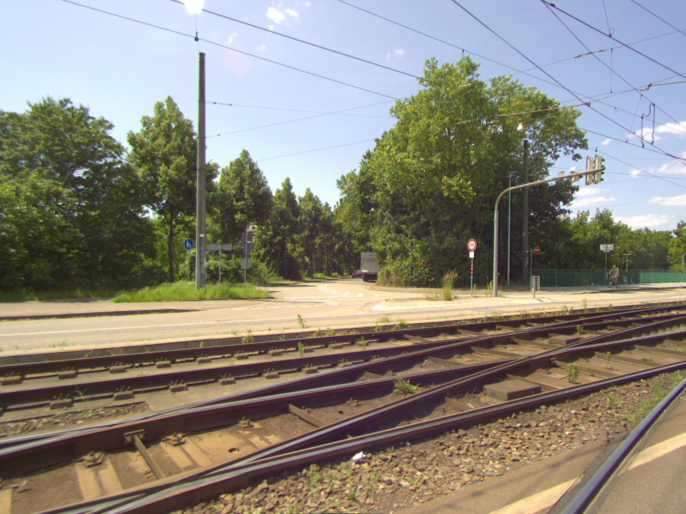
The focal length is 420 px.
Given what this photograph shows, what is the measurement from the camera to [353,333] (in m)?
9.03

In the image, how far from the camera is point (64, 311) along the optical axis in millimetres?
12872

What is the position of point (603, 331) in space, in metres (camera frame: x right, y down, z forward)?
(5.83, 1.61, 9.55)

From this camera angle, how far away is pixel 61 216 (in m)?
18.6

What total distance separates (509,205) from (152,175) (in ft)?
94.2

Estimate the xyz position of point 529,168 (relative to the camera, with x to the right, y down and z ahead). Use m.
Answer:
(16.51, -7.55, 37.77)

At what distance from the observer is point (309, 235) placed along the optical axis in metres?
60.7

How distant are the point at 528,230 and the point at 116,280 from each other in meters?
32.7

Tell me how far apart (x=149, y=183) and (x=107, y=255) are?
4.86 m

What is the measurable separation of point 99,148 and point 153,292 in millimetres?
10942

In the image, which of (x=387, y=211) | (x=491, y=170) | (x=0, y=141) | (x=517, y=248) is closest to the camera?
(x=0, y=141)

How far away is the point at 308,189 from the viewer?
62.0 m

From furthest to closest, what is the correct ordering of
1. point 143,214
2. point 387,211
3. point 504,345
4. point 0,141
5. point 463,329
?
point 387,211
point 143,214
point 0,141
point 463,329
point 504,345

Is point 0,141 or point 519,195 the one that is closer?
point 0,141

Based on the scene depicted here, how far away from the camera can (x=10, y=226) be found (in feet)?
59.9

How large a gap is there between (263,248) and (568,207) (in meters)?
31.5

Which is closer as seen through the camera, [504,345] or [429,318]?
[504,345]

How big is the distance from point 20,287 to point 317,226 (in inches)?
1763

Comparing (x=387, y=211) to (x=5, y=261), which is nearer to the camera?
(x=5, y=261)

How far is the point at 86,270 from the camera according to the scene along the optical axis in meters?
23.5

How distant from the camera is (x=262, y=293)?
816 inches

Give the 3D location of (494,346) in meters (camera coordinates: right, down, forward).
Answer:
(2.81, 1.59, 7.85)

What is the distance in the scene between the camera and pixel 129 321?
10962mm
